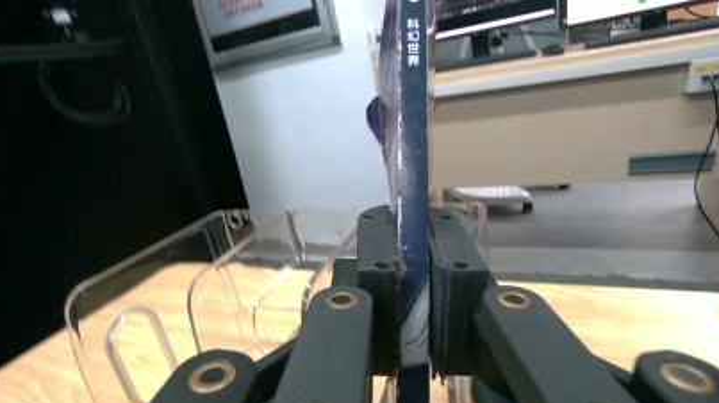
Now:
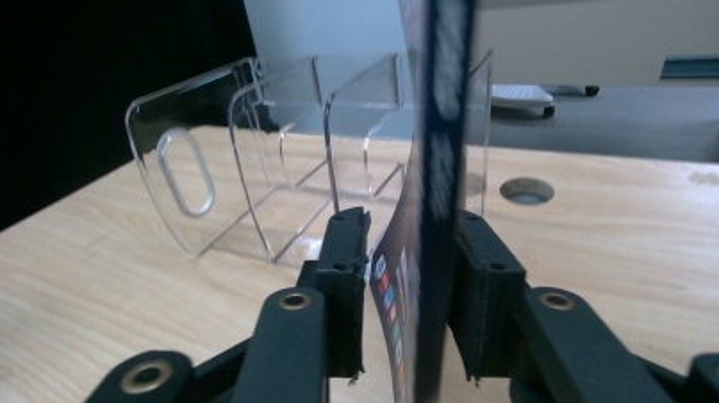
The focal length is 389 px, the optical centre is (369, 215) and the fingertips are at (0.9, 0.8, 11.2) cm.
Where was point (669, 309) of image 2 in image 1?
out of view
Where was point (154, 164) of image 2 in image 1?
[98, 347]
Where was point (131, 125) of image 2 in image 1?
[72, 312]
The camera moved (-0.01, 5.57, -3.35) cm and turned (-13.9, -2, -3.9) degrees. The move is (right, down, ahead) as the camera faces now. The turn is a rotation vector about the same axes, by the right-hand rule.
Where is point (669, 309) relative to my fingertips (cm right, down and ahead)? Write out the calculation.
Match in image 1: out of view, so can't triangulate
Estimated depth ≈ 24.5 cm
Right of the camera ≈ 19.2 cm
Down from the camera ≈ 6.0 cm
From the fingertips = (right, down, depth) − fingertips = (19.2, 6.0, 24.5) − (0.9, 0.8, 11.2) = (18.3, 5.2, 13.3) cm
Between the fingers? no
